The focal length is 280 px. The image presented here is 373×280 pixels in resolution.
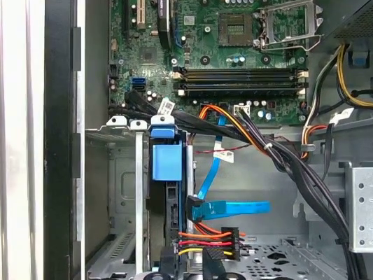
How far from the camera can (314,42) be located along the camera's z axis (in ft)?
1.104

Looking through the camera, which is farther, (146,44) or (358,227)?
(146,44)

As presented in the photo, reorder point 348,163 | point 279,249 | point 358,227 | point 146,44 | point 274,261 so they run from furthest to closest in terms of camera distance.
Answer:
point 146,44, point 279,249, point 274,261, point 348,163, point 358,227

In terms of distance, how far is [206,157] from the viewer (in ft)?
1.185

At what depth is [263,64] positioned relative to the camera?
1.166 feet

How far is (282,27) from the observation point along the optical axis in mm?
357

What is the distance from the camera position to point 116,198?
1.159ft

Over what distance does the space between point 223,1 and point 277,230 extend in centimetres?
30.0

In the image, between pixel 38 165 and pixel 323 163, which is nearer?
pixel 323 163

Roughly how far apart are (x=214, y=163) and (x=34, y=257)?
27.4 cm

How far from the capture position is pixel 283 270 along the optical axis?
27.0 cm

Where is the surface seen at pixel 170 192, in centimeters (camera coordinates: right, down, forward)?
(-1.2, 3.9, 20.8)

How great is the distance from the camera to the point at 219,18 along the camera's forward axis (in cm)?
35.6

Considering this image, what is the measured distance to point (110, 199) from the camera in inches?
13.88

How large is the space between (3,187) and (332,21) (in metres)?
0.449

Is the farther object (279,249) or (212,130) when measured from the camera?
(279,249)

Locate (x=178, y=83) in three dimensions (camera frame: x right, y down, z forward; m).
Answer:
(-0.010, -0.068, 0.338)

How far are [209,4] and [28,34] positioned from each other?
24.6 centimetres

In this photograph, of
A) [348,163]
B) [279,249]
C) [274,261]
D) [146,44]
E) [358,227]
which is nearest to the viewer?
[358,227]

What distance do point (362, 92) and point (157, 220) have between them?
0.314m

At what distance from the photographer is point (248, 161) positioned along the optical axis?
364mm

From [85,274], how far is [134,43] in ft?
0.892

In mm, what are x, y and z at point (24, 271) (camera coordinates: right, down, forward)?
(-218, 177, 351)
